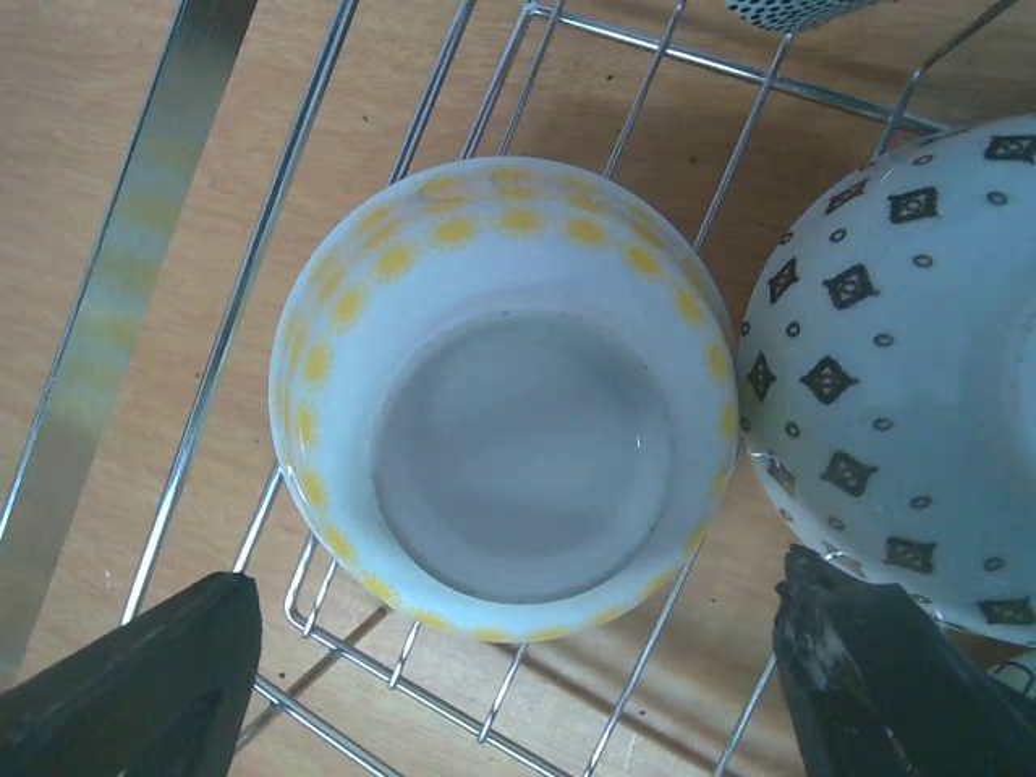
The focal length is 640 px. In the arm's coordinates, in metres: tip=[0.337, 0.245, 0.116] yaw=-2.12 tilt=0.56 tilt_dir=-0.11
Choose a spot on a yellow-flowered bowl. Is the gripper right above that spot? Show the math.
Yellow-flowered bowl: at (520, 436)
Where the gripper would land: (548, 575)
Gap right in the picture ≈ -0.005 m
Gap up in the picture ≈ 0.025 m
Picture right, in the arm's axes = (cos(yaw), sin(yaw)) = (cos(-2.12), sin(-2.12)) = (-0.522, -0.853)
Picture up, in the arm's axes = (-sin(yaw), cos(yaw)) = (0.853, -0.522)
Move = gap right × picture right + gap up × picture up = -0.005 × (-0.522, -0.853) + 0.025 × (0.853, -0.522) = (0.024, -0.009) m
New position = tip + move = (0.337, 0.245) + (0.024, -0.009) = (0.361, 0.236) m
Distance to move = √(0.024² + (-0.009)²) = 0.026 m
Lined up (within 0.02 m)? 0.026 ≥ 0.02, so no
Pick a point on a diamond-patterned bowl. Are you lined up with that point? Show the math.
Diamond-patterned bowl: at (908, 390)
Where the gripper would land: (548, 575)
Gap right in the picture ≈ 0.063 m
Gap up in the picture ≈ 0.034 m
Picture right, in the arm's axes = (cos(yaw), sin(yaw)) = (cos(-2.12), sin(-2.12)) = (-0.522, -0.853)
Picture up, in the arm's axes = (-sin(yaw), cos(yaw)) = (0.853, -0.522)
Move = gap right × picture right + gap up × picture up = 0.063 × (-0.522, -0.853) + 0.034 × (0.853, -0.522) = (-0.004, -0.071) m
New position = tip + move = (0.337, 0.245) + (-0.004, -0.071) = (0.333, 0.174) m
Distance to move = √((-0.004)² + (-0.071)²) = 0.071 m
Lined up (within 0.02 m)? 0.071 ≥ 0.02, so no
